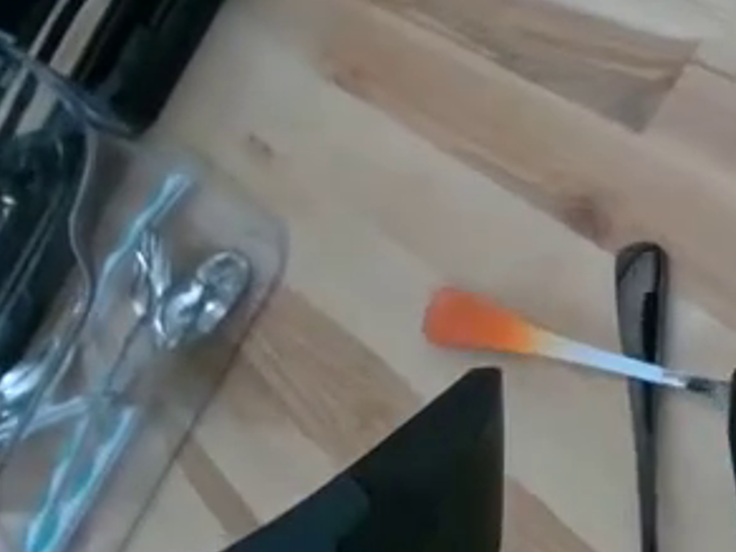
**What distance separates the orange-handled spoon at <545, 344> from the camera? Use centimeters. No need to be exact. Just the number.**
29

